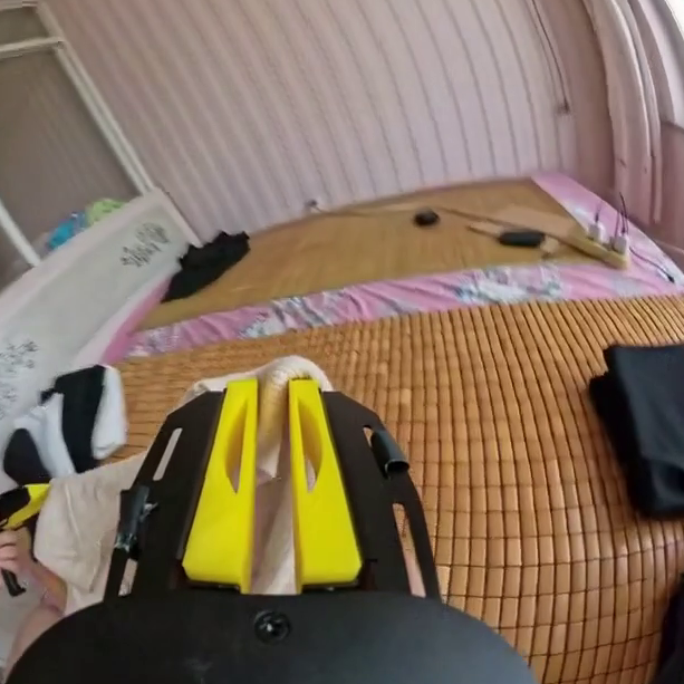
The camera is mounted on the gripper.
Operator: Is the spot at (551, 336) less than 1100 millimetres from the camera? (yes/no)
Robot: Yes
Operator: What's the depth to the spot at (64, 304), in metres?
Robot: It's about 0.994 metres away.
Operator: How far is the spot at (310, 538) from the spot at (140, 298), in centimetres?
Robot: ~168.0 centimetres
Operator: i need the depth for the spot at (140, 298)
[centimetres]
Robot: 137.3 centimetres.
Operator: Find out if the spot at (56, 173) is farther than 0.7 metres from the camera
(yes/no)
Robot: Yes
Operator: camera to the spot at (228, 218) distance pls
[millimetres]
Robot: It's roughly 1745 millimetres from the lens.
